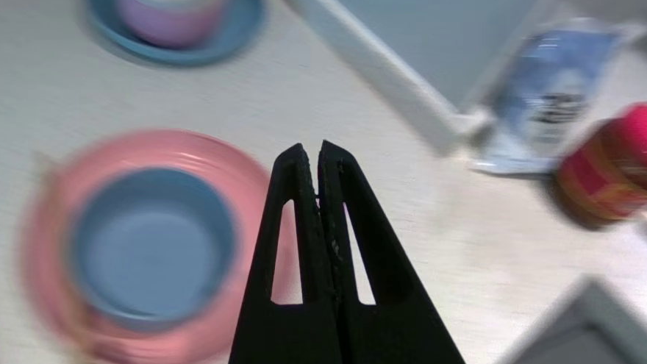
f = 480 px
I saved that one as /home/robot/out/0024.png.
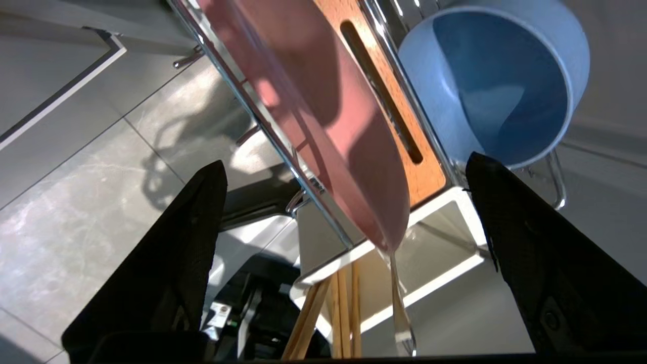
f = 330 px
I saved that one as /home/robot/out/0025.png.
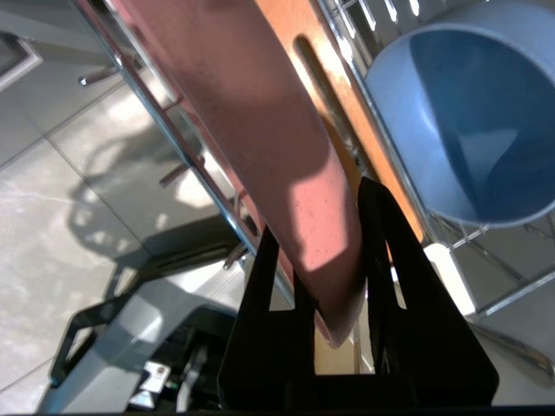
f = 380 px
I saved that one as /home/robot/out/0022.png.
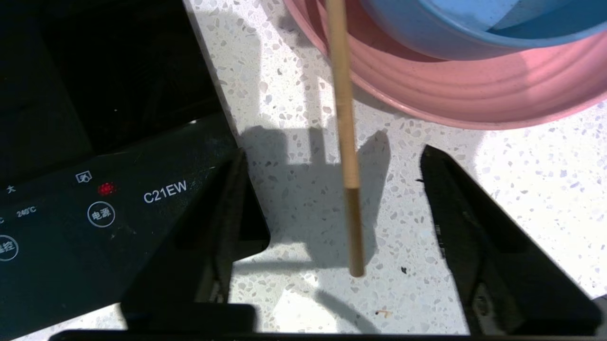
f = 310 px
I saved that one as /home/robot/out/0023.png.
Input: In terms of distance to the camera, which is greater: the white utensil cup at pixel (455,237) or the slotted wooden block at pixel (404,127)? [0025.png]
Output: the white utensil cup
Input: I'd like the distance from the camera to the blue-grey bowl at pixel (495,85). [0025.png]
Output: about 218 millimetres
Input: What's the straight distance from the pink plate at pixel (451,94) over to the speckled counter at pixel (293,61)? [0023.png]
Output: about 73 millimetres
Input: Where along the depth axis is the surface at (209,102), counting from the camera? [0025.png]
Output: about 741 millimetres
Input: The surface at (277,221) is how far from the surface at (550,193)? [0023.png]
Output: about 142 millimetres
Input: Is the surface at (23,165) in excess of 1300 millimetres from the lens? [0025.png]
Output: no
